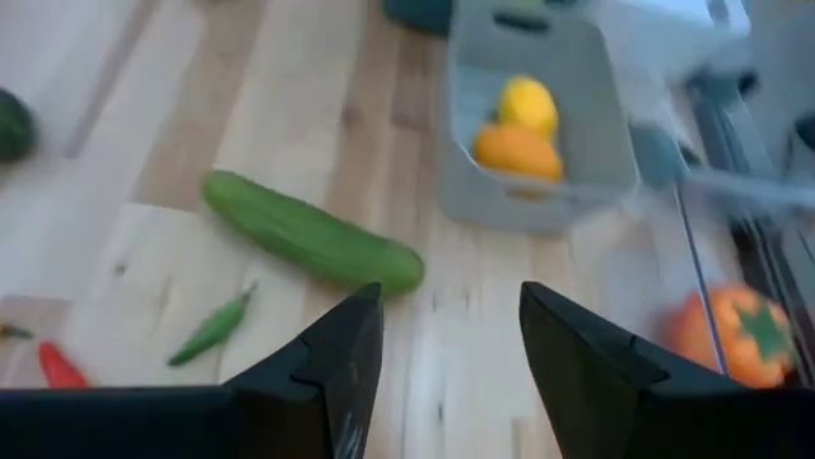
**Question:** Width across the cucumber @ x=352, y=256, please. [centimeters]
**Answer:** 4.0 cm

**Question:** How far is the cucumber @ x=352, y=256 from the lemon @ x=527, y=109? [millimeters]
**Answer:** 208 mm

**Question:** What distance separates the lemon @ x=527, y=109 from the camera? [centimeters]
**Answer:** 36.3 cm

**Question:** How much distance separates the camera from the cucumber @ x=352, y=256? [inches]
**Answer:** 10.7 in

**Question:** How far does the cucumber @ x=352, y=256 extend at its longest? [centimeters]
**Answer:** 15.7 cm

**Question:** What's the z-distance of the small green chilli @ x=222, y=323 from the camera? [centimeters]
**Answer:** 26.2 cm

